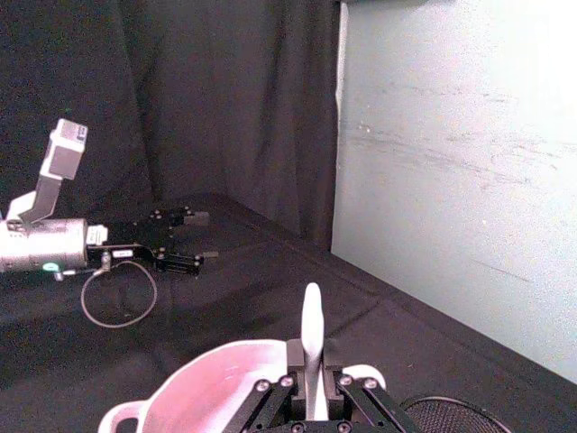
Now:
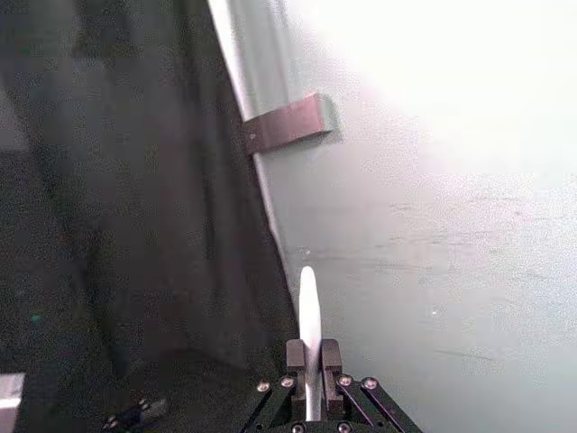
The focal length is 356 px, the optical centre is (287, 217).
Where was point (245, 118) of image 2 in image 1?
out of view
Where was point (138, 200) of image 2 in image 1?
[206, 21]
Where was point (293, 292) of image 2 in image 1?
[339, 171]
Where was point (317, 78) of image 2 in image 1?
out of view
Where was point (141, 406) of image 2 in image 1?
[185, 211]
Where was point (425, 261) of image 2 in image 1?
[500, 165]
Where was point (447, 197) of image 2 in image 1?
[561, 95]
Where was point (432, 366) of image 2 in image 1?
[459, 273]
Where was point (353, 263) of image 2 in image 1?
[415, 152]
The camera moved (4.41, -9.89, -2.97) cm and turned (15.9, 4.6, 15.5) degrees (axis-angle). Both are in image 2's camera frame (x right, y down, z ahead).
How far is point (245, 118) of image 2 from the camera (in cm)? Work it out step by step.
Same point in image 1: out of view, so can't triangulate
Depth ≈ 98.3 cm
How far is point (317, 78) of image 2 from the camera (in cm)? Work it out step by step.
Same point in image 1: out of view, so can't triangulate
Depth ≈ 82.4 cm
